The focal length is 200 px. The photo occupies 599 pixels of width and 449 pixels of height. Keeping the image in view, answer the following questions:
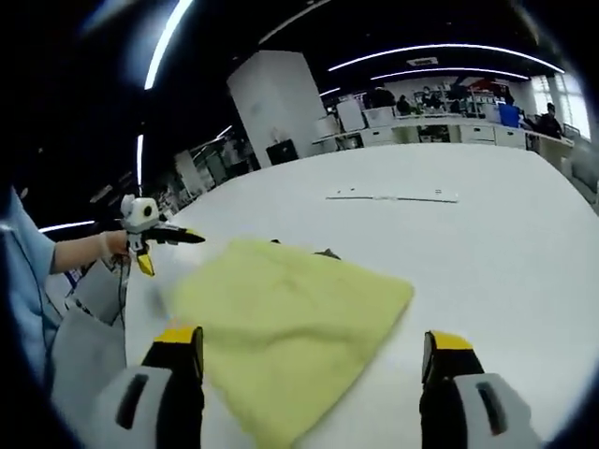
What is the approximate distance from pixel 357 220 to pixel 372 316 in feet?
0.658

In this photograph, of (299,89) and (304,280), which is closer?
(304,280)

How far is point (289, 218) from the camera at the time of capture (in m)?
0.436

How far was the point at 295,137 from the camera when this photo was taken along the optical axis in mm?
2382

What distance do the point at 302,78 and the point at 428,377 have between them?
3.380 m

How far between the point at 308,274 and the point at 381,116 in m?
2.157

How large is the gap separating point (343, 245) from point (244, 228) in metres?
0.288

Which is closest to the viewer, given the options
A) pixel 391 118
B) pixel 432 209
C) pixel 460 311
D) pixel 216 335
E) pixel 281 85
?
pixel 460 311

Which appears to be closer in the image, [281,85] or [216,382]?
[216,382]

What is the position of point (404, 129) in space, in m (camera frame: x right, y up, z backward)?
(1.250, 1.438, -2.078)

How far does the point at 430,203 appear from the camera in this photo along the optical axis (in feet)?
0.988

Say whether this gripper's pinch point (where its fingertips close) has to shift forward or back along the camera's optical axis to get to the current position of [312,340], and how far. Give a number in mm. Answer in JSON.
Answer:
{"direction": "forward", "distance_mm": 38}

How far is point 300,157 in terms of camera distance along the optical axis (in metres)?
2.503

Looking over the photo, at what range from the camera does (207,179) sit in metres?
5.034

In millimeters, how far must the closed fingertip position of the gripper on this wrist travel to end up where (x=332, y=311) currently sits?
60

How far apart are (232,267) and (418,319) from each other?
0.289 meters

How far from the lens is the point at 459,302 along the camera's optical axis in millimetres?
142

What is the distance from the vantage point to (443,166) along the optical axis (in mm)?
423

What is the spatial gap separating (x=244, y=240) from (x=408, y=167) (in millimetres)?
472

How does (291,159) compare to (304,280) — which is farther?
(291,159)

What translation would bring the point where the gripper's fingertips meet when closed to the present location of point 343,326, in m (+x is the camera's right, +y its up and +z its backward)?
(0.020, -0.024, -0.038)

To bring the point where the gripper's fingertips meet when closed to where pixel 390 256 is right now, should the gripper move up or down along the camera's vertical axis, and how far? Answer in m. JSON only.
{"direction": "up", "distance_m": 0.034}

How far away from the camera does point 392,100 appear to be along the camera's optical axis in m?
2.854

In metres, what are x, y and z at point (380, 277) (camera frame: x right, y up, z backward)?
(0.077, -0.041, -0.202)

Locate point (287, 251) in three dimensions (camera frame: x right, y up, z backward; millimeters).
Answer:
(-33, -18, -306)

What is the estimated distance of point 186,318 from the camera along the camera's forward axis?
243mm

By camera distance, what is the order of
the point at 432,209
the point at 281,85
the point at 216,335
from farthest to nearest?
1. the point at 281,85
2. the point at 432,209
3. the point at 216,335
